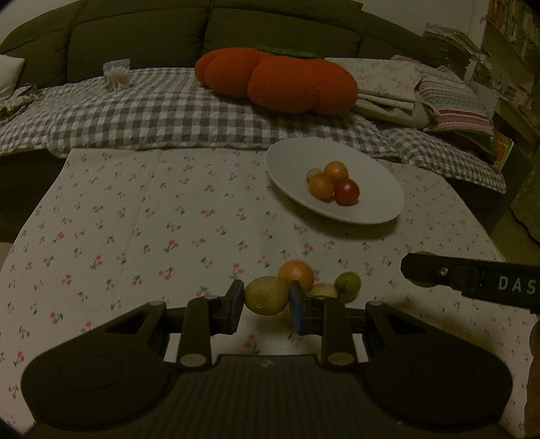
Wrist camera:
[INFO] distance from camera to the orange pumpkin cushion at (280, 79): 37.5 cm
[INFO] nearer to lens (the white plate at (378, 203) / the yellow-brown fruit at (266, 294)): the yellow-brown fruit
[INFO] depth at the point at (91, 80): 60.3 cm
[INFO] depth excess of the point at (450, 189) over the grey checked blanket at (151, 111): 6.4 cm
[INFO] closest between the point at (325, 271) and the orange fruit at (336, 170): the point at (325, 271)
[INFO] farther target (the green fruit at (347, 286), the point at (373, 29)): the point at (373, 29)
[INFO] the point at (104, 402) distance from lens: 3.7 cm
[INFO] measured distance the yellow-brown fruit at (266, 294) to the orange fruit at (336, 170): 26.2 cm
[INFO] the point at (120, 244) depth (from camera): 24.3 cm
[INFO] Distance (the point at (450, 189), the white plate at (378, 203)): 27.4 cm
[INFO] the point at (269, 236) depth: 28.3 cm
